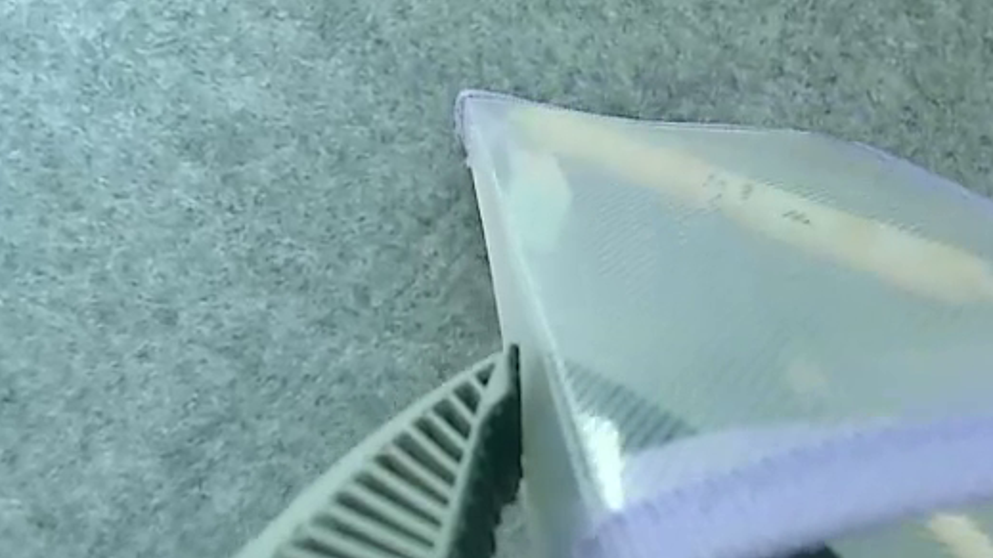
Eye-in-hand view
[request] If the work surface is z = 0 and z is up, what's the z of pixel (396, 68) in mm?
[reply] about 0 millimeters
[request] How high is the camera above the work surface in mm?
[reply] about 265 millimeters
